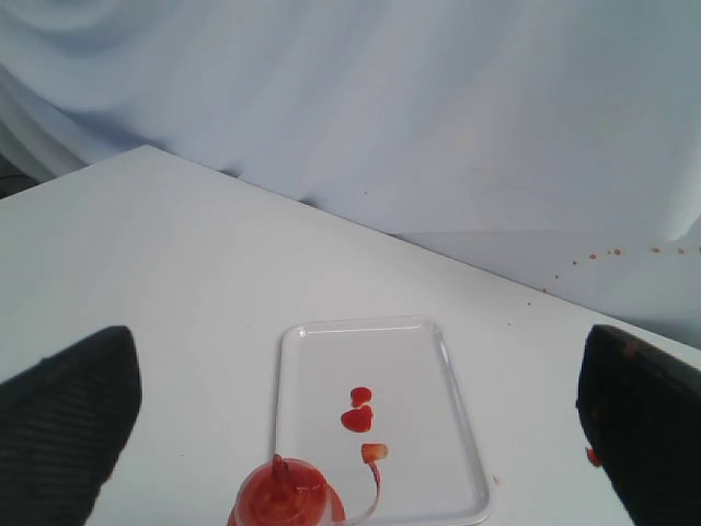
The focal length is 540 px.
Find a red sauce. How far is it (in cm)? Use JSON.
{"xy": [356, 421], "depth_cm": 55.4}
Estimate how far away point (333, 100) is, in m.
0.786
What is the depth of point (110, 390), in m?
0.109
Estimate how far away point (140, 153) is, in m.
1.120
